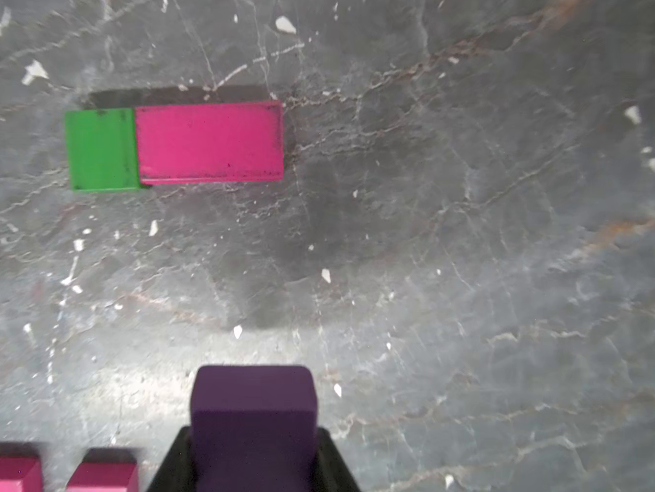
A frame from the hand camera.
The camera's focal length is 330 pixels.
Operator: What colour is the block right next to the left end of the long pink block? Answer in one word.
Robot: Green
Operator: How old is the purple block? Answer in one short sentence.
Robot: I can't tell the block's age from the photo.
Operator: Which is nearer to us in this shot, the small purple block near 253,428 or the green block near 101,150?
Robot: the small purple block
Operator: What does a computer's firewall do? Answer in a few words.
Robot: Filters network traffic
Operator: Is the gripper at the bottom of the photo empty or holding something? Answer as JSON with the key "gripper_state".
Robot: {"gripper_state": "holding something"}
